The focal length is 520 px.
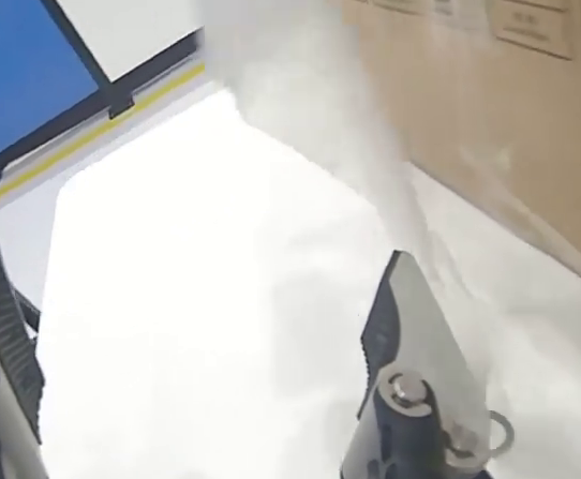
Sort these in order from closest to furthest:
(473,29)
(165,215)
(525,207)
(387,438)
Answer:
(387,438)
(473,29)
(525,207)
(165,215)

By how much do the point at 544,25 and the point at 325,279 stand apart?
158 millimetres

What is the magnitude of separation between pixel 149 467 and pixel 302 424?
7.8 centimetres

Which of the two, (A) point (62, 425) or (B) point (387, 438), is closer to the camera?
(B) point (387, 438)

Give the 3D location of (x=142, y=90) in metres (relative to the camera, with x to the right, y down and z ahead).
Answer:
(-0.692, -0.713, 2.363)

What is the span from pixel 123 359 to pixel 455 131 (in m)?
0.215

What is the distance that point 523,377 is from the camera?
8.52 inches

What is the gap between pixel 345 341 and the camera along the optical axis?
25.6 cm

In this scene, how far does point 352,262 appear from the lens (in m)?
0.290

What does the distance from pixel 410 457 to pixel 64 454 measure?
242 mm

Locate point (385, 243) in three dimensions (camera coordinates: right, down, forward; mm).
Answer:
(50, 2, 292)

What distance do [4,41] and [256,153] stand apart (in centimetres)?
213.7

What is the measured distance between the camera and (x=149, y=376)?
0.279 metres

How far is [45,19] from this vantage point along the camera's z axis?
6.626 feet

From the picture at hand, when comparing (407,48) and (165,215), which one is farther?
(165,215)

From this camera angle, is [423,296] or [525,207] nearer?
[423,296]

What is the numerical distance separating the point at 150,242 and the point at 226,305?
0.106 metres

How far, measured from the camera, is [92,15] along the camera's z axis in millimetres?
2090

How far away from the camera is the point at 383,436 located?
85 millimetres

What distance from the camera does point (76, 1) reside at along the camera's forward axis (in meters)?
2.034

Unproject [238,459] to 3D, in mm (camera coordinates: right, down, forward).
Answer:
(-22, 99, 228)

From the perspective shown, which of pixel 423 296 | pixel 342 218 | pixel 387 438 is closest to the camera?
pixel 387 438

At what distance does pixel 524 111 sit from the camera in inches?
7.91
